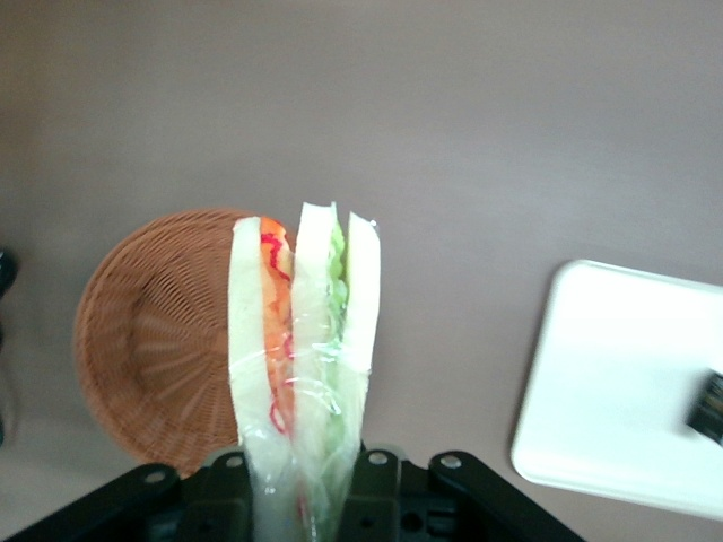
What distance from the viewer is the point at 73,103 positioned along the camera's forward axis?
47.7 cm

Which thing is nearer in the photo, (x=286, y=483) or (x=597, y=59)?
(x=286, y=483)

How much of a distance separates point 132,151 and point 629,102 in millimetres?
551

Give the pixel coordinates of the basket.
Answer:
(147, 339)

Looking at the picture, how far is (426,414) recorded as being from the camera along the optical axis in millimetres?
517

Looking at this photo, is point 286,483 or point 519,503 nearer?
point 519,503

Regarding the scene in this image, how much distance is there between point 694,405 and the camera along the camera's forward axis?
1.673ft

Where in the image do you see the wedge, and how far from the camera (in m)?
[303,363], 0.132 m

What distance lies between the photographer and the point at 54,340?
50.5 cm

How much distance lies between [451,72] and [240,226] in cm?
39.3

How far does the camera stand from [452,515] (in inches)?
3.90

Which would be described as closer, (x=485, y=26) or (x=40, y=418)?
(x=485, y=26)

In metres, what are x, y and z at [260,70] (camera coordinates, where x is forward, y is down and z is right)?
(0.474, -0.224, -0.113)

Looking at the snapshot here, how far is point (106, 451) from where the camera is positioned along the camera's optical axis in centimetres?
52.0

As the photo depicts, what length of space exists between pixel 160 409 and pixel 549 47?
592 mm

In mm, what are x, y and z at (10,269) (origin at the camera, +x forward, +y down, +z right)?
(484, -9, -393)

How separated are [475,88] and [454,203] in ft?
0.414

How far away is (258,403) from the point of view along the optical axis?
0.126 meters

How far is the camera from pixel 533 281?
0.499m
